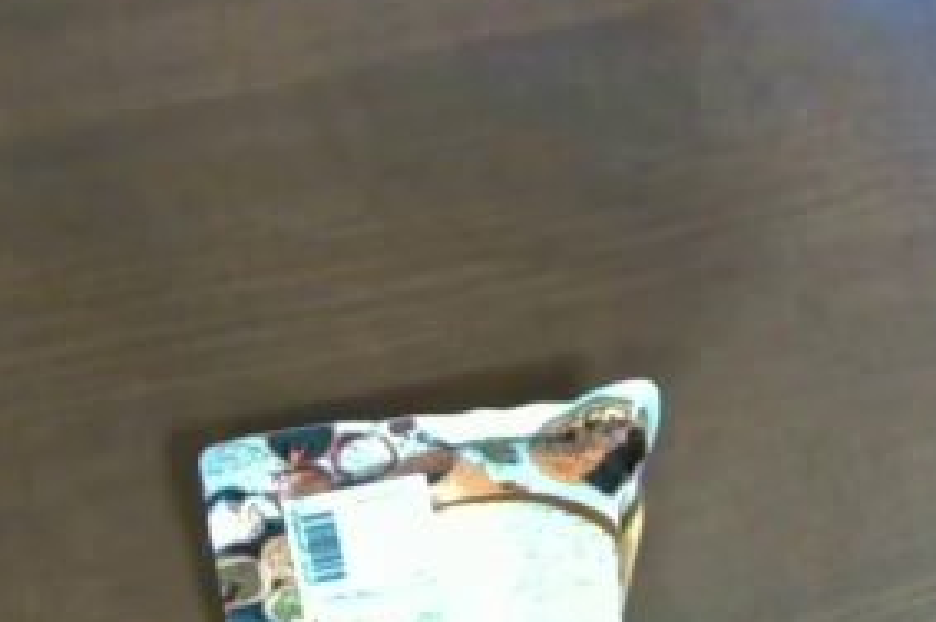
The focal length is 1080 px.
gripper aperture needed for the barcode label seen at (362,524)?
Answer:
4.5 cm
What's the range from the camera to the barcode label seen at (362,524)?
Answer:
35.8 cm
